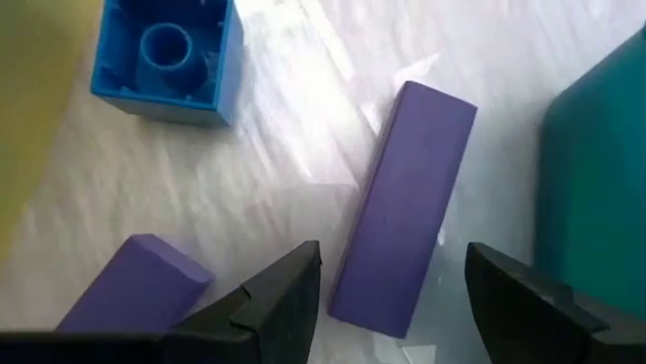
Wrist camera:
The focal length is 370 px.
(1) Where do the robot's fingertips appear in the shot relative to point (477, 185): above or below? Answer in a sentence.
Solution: The robot's fingertips appear below point (477, 185) in the shot.
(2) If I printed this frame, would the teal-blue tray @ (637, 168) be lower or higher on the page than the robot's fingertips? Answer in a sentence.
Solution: The teal-blue tray @ (637, 168) is higher in the frame.
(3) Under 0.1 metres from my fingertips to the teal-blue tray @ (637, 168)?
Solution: yes
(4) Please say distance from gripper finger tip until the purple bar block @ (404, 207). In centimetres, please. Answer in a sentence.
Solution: Measured from the fingertips, the purple bar block @ (404, 207) is 1.8 centimetres away.
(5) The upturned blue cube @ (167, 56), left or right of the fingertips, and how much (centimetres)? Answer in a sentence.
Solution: For the fingers to line up with the upturned blue cube @ (167, 56), the hand should shift 6.4 centimetres left.
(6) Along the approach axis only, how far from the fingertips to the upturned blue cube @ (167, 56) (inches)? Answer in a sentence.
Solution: The forward distance from the fingertips along the tool axis to the upturned blue cube @ (167, 56) is 0.6 inches.
